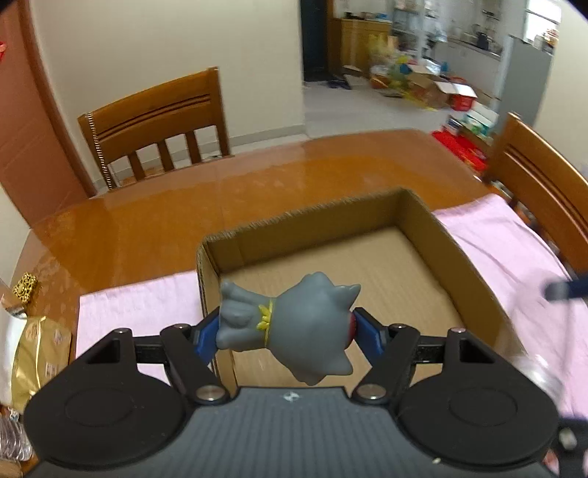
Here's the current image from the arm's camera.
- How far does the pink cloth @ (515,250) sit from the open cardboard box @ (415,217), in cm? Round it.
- Approx. 20cm.
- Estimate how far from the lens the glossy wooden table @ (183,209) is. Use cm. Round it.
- Approx. 40cm.
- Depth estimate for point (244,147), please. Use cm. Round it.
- Approx. 198cm.
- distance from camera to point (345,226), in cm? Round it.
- Approx. 32cm.
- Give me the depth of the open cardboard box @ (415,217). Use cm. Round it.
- Approx. 30cm.
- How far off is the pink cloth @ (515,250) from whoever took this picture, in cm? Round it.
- Approx. 31cm.
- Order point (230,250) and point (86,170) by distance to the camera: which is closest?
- Point (230,250).
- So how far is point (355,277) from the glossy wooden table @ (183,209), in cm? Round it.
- Approx. 28cm.
